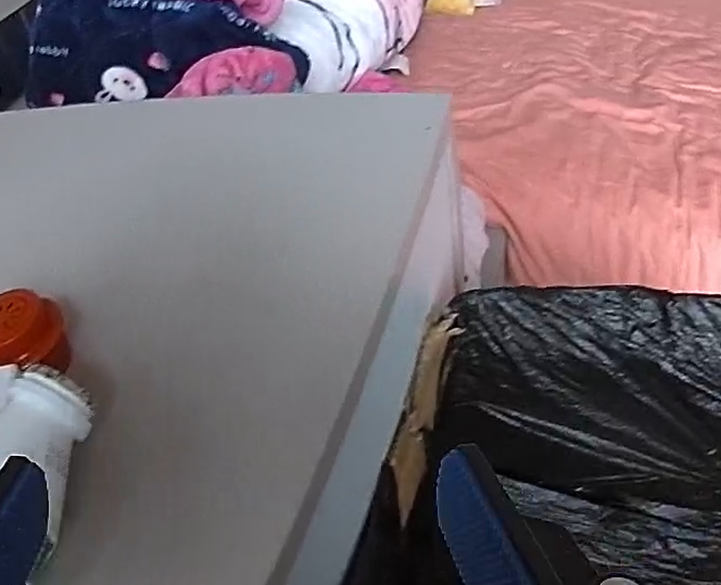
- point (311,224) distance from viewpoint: 0.31 meters.
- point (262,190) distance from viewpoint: 0.34 meters.
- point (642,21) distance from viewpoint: 1.07 meters.
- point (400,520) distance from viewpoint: 0.33 meters.
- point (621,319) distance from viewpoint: 0.38 meters.
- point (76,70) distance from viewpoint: 0.58 meters.
